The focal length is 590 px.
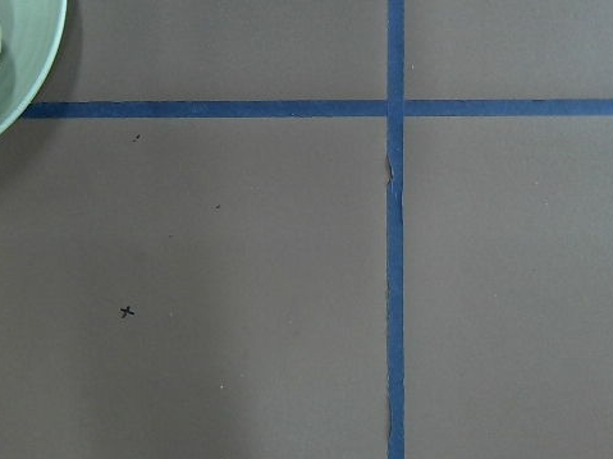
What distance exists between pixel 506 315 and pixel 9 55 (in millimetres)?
339

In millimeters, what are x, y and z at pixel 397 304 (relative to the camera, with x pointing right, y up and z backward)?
(57, -47, -370)

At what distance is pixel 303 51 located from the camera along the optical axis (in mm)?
366

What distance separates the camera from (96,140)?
36.2 cm

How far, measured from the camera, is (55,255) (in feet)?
1.19

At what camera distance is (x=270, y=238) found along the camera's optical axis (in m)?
0.37

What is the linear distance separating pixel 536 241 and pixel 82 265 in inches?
11.12

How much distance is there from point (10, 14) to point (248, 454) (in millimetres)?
303

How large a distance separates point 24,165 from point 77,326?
10.4 cm

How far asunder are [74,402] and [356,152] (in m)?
0.23

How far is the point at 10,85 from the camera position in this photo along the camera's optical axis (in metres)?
0.34

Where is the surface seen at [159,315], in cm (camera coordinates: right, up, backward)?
(-9.1, -5.3, -36.5)

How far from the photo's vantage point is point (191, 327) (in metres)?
0.37

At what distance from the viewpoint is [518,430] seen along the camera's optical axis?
37.4 centimetres

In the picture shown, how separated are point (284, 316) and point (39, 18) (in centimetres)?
22.8

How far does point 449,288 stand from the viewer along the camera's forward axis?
0.37 m

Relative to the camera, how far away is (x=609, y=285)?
37.5 cm

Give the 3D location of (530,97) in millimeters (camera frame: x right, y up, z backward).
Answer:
(139, 82, -371)
